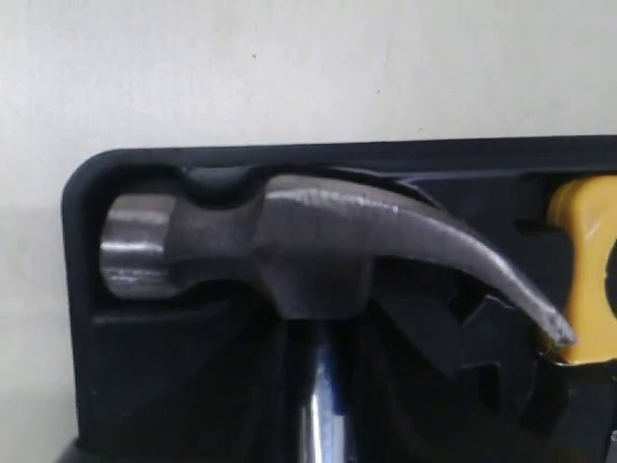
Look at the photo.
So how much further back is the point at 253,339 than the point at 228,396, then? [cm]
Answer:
2.0
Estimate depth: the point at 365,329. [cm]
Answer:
9.7
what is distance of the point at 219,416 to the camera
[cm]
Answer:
6.5
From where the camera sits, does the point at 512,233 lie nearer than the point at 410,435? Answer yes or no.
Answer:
No.
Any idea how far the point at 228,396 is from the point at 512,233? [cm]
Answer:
10.5
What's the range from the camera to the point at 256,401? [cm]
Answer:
7.2
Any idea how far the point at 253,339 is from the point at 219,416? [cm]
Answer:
2.7
